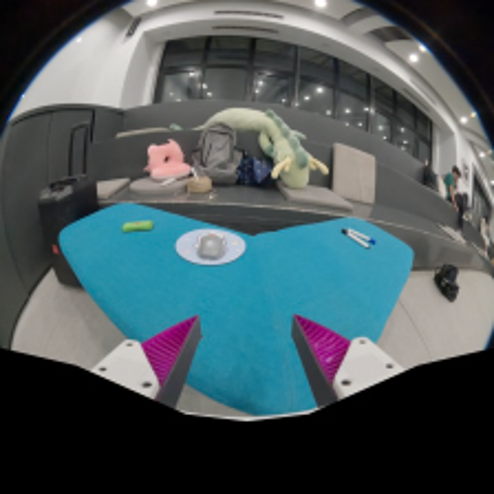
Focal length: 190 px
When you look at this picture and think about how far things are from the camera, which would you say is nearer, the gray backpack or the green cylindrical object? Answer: the green cylindrical object
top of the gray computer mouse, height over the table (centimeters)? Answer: 4.2 cm
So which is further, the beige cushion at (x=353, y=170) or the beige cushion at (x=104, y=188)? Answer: the beige cushion at (x=353, y=170)
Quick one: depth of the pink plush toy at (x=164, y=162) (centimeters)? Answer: 119.7 cm
